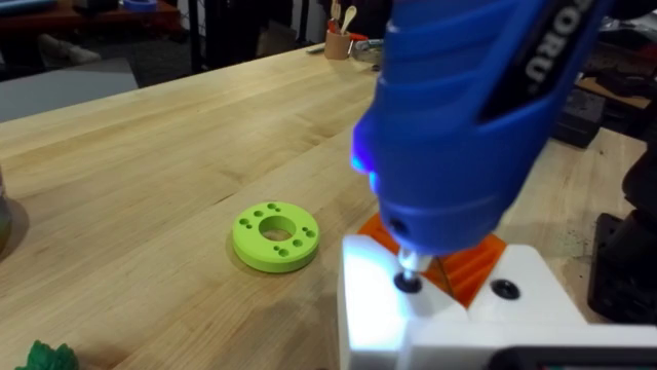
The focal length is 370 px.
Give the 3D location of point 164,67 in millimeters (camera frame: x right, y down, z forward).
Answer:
(-1100, -830, 2558)

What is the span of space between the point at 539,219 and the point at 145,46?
3.059 metres

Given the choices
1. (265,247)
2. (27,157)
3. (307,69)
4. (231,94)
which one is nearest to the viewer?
(265,247)

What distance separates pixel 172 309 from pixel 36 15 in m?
1.795

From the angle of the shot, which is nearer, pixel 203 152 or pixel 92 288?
pixel 92 288

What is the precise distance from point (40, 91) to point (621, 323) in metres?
1.706

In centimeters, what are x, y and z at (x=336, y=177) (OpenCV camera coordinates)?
(1.5, -1.6, 51.6)

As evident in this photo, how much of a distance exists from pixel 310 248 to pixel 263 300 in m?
0.068

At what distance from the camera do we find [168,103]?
2.057 ft

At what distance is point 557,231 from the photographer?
487mm

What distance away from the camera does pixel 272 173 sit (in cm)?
50.4

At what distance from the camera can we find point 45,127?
514 millimetres

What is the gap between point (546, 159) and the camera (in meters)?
0.654

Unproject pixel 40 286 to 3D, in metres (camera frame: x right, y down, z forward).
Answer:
(-0.243, 0.083, 0.319)

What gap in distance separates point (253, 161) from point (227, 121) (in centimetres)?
12.4

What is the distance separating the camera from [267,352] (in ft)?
0.987

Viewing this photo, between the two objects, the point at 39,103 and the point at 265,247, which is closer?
the point at 265,247

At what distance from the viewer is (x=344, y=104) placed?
72.4 centimetres

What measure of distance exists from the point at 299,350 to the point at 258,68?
2.176 feet

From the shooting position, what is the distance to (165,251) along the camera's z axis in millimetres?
369

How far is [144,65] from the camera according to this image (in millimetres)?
2542

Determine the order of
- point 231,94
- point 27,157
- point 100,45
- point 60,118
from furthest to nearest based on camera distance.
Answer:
point 100,45 > point 231,94 > point 60,118 > point 27,157

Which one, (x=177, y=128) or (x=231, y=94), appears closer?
(x=177, y=128)
